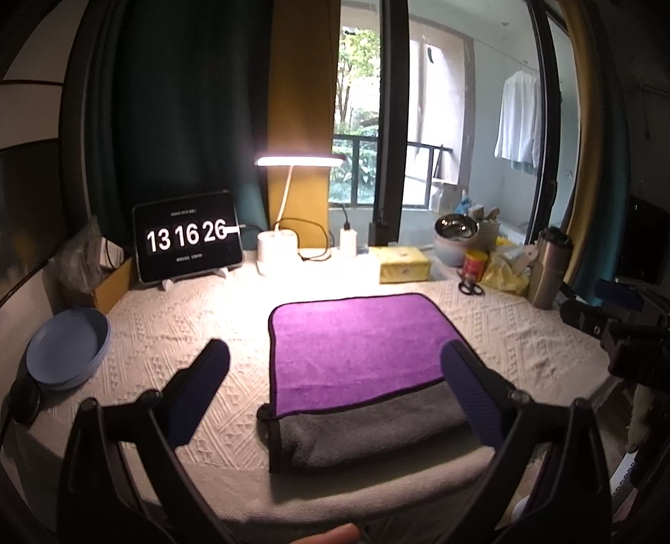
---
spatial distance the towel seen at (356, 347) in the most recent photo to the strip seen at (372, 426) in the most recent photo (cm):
14
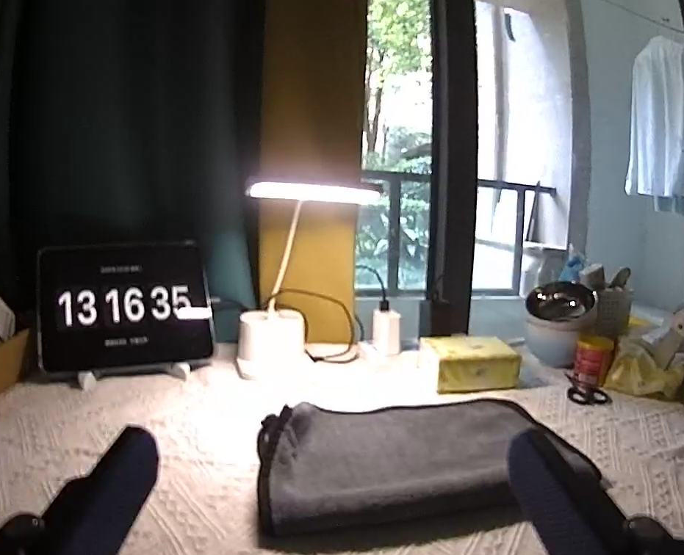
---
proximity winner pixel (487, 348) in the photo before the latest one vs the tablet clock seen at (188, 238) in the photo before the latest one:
pixel (487, 348) in the photo before the latest one
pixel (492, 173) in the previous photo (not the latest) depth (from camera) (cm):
214
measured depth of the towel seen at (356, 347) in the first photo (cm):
36
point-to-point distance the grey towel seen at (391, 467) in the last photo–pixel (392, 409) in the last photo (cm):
12
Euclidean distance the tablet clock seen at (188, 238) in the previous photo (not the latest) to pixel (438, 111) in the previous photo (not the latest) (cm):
276
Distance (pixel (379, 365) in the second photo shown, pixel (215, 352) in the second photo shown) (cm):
23
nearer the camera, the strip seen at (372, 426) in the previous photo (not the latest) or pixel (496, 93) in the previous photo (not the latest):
strip seen at (372, 426) in the previous photo (not the latest)
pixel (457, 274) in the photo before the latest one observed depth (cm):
58
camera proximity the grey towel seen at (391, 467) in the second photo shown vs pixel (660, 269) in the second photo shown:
grey towel seen at (391, 467) in the second photo shown
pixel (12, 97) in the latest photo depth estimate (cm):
52
